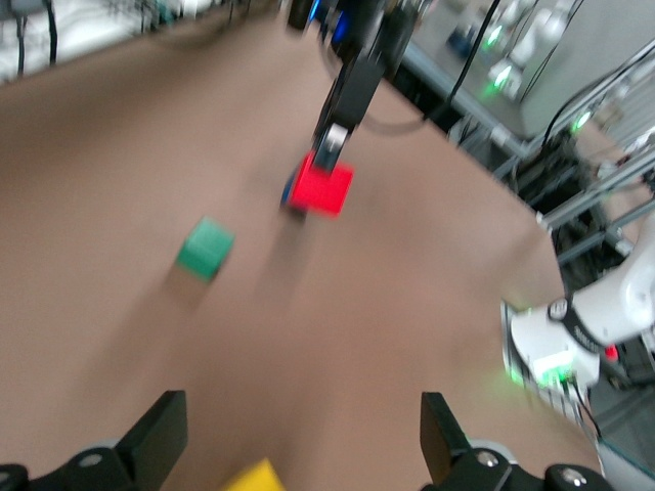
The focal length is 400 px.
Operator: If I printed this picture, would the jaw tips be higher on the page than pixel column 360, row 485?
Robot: yes
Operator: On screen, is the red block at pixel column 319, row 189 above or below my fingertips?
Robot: above
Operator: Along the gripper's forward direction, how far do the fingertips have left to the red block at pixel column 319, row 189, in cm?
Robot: 35.6cm
